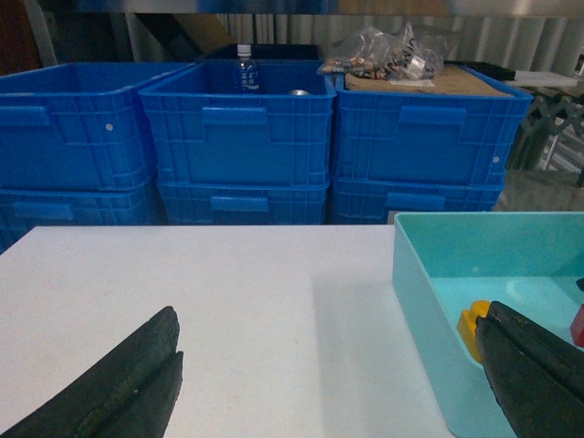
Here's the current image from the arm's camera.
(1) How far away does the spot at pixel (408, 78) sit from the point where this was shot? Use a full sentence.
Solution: The distance from the camera to the spot at pixel (408, 78) comes out to 0.781 m.
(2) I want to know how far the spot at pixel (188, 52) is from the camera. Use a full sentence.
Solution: Judging by eye, the spot at pixel (188, 52) is 1.321 m from the camera.
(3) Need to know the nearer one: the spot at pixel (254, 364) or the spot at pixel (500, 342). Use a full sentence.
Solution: In the depth comparison of the spot at pixel (254, 364) and the spot at pixel (500, 342), the closer one is the spot at pixel (500, 342).
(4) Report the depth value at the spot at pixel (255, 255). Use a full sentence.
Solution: The spot at pixel (255, 255) appears at a camera distance of 0.561 m.
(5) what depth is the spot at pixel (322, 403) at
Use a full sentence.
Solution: The depth of the spot at pixel (322, 403) is 0.346 m.
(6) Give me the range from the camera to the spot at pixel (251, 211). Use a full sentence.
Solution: The picture puts the spot at pixel (251, 211) at a depth of 0.671 m.
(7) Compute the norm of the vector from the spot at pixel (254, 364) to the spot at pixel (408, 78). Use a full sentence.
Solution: The vector from the spot at pixel (254, 364) to the spot at pixel (408, 78) has a length of 0.667 m.
